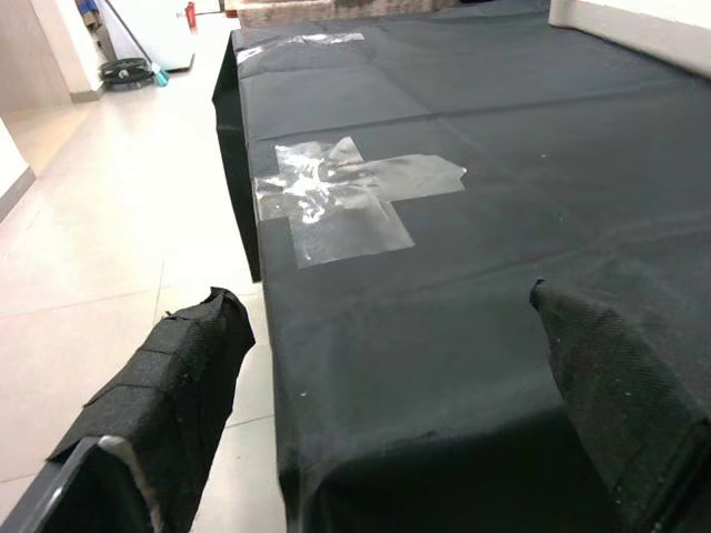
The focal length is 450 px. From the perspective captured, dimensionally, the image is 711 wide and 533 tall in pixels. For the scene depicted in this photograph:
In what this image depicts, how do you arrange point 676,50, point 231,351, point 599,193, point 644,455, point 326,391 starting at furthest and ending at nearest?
point 676,50, point 599,193, point 326,391, point 231,351, point 644,455

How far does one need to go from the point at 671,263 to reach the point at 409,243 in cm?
11.8

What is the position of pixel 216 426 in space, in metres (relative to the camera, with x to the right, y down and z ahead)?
(-0.027, 0.030, 0.085)

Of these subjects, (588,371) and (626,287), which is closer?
(588,371)

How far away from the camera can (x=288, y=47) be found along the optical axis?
1.988 ft

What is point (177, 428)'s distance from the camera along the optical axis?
70 mm

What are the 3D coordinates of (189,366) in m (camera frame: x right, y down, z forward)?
(-0.028, 0.016, 0.074)

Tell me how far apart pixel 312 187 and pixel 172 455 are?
0.227m

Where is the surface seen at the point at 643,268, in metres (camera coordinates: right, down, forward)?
(0.125, 0.000, 0.204)

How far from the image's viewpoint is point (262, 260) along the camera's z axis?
9.06 inches

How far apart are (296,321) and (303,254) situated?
4.6 cm

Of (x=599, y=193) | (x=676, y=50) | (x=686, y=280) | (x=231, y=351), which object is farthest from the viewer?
(x=676, y=50)

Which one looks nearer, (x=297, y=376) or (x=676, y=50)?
(x=297, y=376)

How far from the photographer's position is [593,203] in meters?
0.250

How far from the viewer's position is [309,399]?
162 mm

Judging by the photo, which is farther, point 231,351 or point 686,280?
point 686,280

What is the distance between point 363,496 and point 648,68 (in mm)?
500

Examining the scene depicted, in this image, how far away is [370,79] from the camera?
464 mm

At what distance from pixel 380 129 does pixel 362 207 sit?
4.64 inches

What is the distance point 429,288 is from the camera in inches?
7.93

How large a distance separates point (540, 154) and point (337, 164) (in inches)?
5.29

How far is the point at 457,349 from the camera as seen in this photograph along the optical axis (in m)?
0.175

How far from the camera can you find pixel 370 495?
5.67 inches
